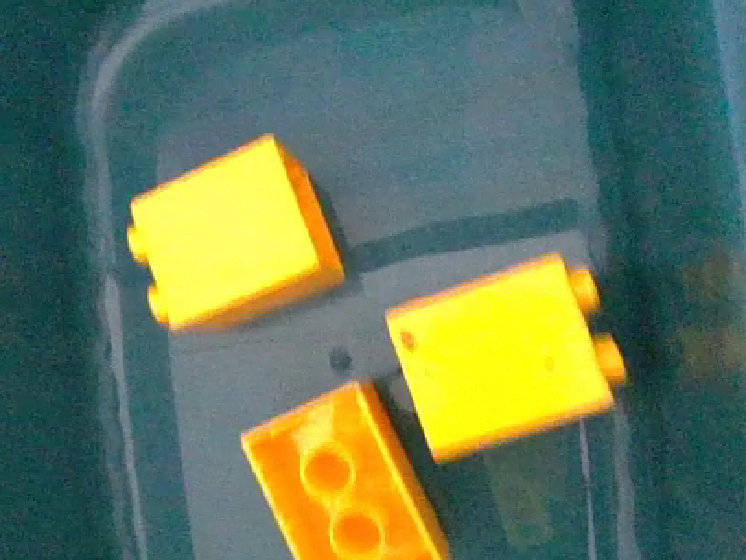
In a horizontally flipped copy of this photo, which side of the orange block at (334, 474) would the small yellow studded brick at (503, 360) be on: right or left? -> left
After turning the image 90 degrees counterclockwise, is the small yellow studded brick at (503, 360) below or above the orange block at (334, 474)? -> above
